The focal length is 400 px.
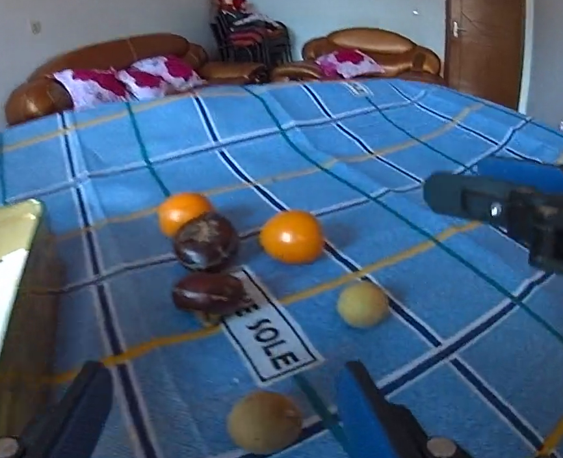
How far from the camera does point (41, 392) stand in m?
0.152

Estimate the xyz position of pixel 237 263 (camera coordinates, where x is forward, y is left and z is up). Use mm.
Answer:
(262, 29, -23)

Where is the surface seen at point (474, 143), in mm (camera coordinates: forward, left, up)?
(449, -243, 109)

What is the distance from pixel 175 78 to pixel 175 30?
1229 mm

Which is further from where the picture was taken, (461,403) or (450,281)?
(450,281)

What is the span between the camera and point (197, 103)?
43.1 cm

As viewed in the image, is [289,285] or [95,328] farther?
[289,285]

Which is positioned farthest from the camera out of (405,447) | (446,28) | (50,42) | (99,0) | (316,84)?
(446,28)

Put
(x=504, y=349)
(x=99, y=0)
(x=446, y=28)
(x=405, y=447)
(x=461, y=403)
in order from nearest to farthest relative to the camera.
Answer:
1. (x=405, y=447)
2. (x=461, y=403)
3. (x=504, y=349)
4. (x=99, y=0)
5. (x=446, y=28)

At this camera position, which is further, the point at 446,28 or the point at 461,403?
the point at 446,28

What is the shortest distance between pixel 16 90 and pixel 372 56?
298.9 centimetres

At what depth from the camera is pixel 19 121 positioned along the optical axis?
2084mm

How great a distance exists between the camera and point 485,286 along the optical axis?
24.1 cm

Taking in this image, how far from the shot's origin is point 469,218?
0.500 ft

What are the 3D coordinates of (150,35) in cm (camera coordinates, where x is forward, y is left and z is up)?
(301.2, 106.1, 169.9)

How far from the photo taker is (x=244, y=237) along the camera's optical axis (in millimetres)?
289

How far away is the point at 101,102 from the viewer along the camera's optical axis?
2.120 meters

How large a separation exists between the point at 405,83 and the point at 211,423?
575 millimetres

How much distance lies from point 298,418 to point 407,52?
392.4 centimetres

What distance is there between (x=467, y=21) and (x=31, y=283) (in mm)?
4480

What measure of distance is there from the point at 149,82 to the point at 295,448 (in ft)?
8.957

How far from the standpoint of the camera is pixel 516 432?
5.78 inches

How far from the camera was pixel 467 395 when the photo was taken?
16.9cm
